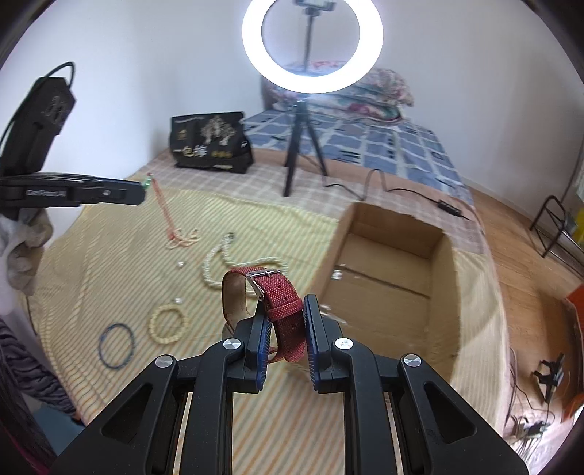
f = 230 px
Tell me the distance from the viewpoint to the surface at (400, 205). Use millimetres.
447
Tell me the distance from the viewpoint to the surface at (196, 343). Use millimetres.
244
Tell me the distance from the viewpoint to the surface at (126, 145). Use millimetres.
487
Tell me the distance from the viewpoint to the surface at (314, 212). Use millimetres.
421
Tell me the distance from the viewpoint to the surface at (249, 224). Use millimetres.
393
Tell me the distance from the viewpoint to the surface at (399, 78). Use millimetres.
750
